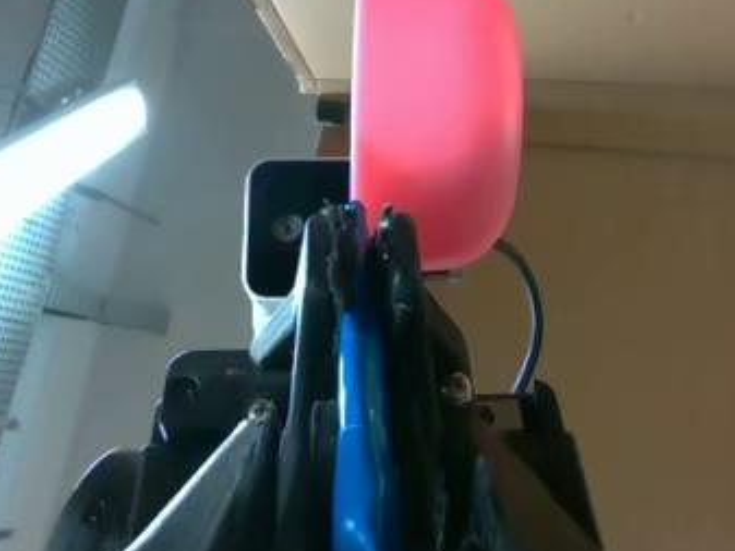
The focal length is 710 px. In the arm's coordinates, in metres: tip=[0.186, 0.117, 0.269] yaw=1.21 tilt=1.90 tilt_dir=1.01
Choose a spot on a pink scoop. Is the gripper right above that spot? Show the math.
Pink scoop: pixel (437, 94)
Spot straight below the gripper: right of the image
Offset right in the image ≈ 0.050 m, after correcting for the viewing angle (in raw pixels, the point is left of the landing spot)
Offset up in the image ≈ -0.043 m
Image right, in the arm's axes = (cos(yaw), sin(yaw)) = (cos(1.21), sin(1.21)) = (0.353, 0.936)
Image up, in the arm's axes = (-sin(yaw), cos(yaw)) = (-0.936, 0.353)
Move = offset right × image right + offset up × image up = 0.050 × (0.353, 0.936) + (-0.043) × (-0.936, 0.353) = (0.058, 0.032) m
Target = tip + move = (0.186, 0.117) + (0.058, 0.032) = (0.244, 0.149) m
Length of the move = √(0.058² + 0.032²) = 0.066 m
Lined up (within 0.02 m)? 0.066 ≥ 0.02, so no
